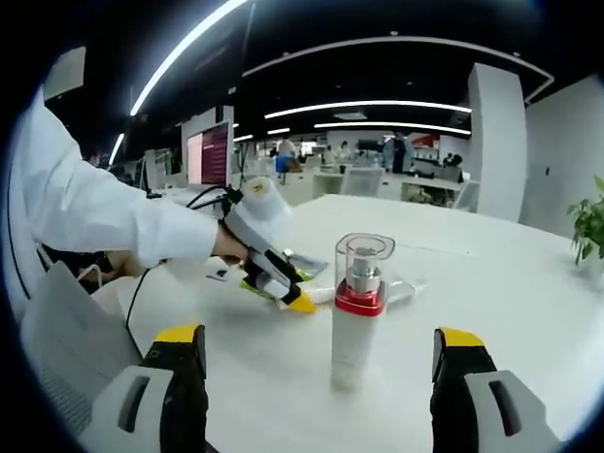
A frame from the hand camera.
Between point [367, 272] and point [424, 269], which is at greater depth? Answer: point [424, 269]
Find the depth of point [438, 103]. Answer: ~11 ft
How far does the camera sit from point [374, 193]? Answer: ~7 ft
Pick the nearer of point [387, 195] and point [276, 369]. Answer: point [276, 369]
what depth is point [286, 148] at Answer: ~12 ft
